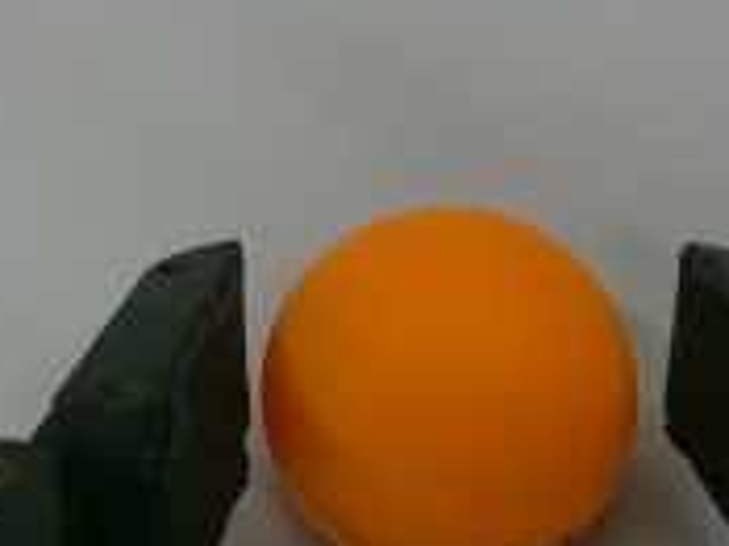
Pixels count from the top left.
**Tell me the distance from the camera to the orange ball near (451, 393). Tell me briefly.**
7.8 cm.

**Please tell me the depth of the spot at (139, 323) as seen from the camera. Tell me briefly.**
7.8 cm or so.

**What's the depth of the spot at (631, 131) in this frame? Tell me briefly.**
13.5 cm.

